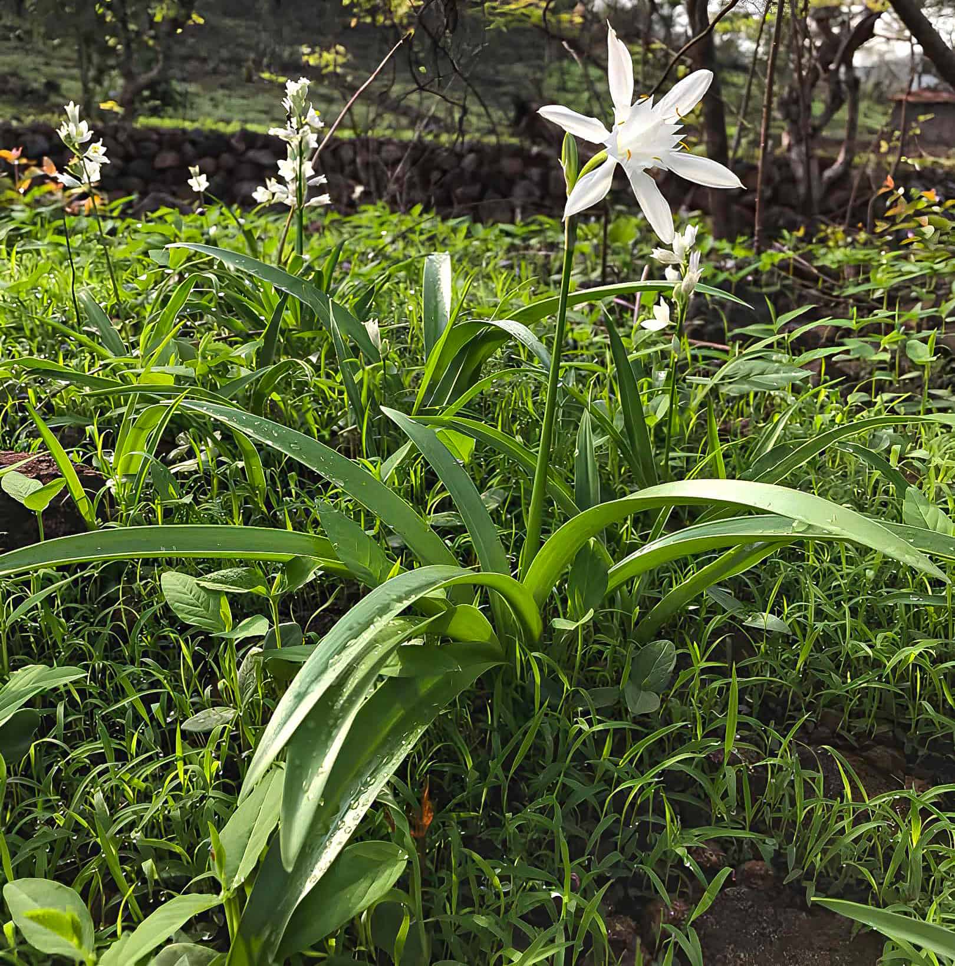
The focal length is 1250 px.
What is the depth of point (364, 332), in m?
1.03
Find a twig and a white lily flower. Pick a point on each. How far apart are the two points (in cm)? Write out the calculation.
Twig: at (335, 127), depth: about 131.8 cm
White lily flower: at (640, 140), depth: about 62.2 cm
Gap across the image: about 30.8 cm
Depth gap = 131.8 - 62.2 = 69.6 cm
Total distance = sqrt(gap across the image^2 + depth gap^2) = sqrt(30.8^2 + 69.6^2) = 76.1 cm
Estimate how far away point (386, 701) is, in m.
0.63
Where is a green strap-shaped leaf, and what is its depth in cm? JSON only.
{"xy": [718, 497], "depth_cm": 63.2}
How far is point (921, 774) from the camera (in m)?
0.76
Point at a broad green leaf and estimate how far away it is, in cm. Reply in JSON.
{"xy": [362, 639], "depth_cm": 58.7}
